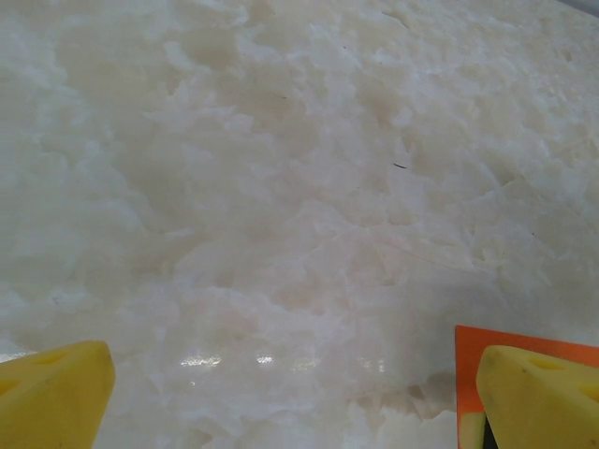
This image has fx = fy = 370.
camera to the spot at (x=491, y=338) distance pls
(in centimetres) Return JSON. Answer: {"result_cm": 26.2}
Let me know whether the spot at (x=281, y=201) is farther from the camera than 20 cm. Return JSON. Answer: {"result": true}
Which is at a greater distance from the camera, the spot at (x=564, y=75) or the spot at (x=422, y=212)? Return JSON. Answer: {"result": "spot at (x=564, y=75)"}
